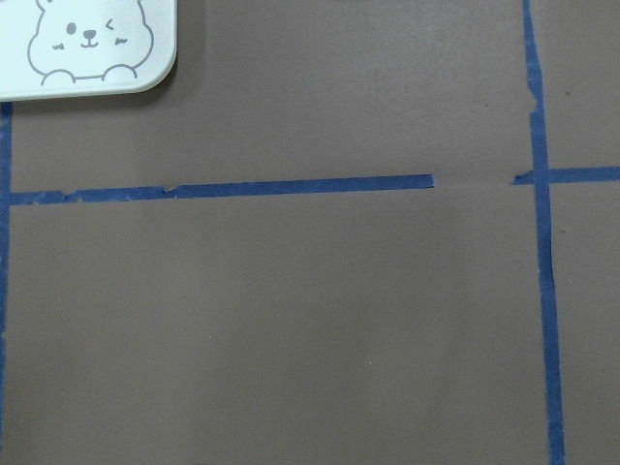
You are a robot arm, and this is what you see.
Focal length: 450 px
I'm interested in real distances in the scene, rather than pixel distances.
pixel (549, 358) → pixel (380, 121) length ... 19.8 centimeters
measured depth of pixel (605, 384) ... 29.3 centimeters
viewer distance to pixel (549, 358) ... 29.8 centimeters
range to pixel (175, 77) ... 34.0 centimeters
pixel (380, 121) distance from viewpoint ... 32.2 centimeters
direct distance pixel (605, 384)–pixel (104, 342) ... 34.9 centimeters
